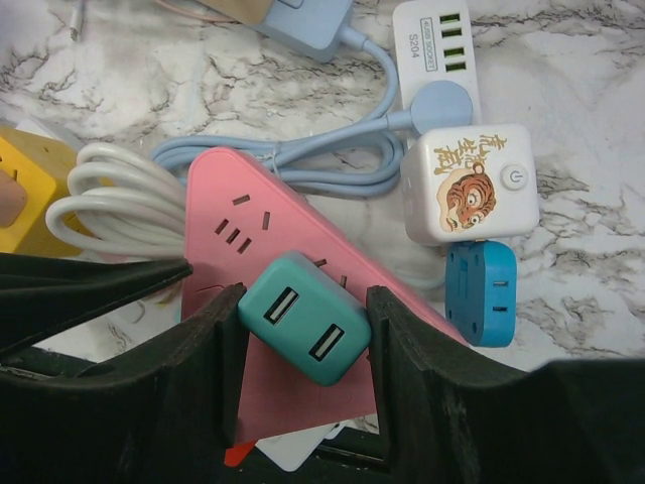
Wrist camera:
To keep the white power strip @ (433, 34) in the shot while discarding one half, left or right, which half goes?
Left
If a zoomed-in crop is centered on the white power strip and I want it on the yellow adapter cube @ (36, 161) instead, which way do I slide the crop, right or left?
Left
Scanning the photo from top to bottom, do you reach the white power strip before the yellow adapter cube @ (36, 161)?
Yes
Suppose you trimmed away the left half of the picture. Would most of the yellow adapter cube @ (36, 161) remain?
No
